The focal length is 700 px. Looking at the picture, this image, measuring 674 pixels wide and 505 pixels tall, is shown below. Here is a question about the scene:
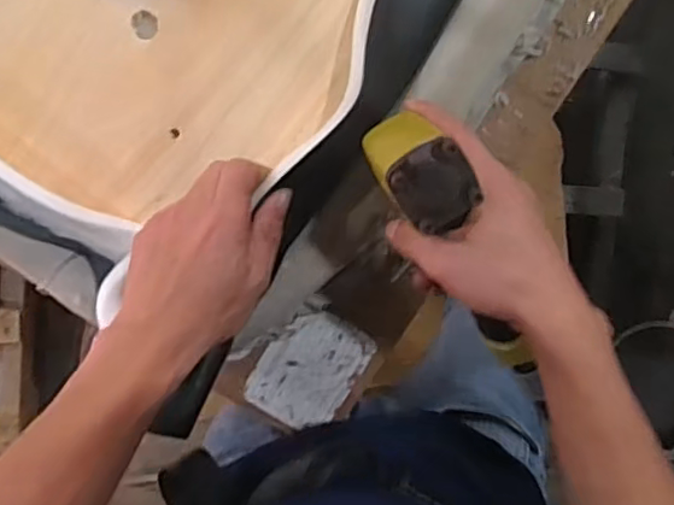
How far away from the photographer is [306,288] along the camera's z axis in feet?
1.744

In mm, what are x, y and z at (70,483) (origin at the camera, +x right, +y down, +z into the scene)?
(-135, 120, 398)

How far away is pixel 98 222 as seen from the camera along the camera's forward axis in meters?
0.520

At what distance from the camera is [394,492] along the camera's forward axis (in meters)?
0.428

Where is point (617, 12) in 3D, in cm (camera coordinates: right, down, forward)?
(22.5, -19.2, 52.7)

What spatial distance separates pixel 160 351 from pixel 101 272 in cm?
11.9

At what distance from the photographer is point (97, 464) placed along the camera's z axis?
406mm

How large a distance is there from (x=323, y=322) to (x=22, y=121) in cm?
26.6

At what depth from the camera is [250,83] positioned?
1.659ft

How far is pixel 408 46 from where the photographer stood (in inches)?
18.92

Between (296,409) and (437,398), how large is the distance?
120mm

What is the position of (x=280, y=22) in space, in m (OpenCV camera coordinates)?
(-0.036, -0.162, 0.496)

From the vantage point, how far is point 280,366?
1.977 feet

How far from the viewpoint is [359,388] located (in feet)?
1.984

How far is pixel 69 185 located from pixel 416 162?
0.291 metres

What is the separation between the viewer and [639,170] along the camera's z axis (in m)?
1.854
